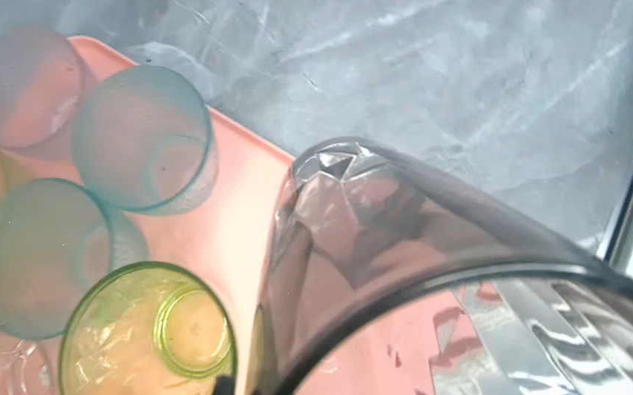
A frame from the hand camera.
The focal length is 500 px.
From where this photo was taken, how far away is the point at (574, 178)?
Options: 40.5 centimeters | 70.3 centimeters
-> 40.5 centimeters
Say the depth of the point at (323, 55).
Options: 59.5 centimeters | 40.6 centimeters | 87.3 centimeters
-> 40.6 centimeters
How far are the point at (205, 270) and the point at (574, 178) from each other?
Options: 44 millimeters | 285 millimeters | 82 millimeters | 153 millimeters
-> 285 millimeters
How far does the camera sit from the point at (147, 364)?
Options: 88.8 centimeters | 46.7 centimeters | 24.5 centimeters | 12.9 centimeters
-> 24.5 centimeters
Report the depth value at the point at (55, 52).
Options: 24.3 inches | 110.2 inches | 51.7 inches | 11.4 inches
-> 11.4 inches
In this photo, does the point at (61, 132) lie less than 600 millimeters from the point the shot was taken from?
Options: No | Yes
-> Yes
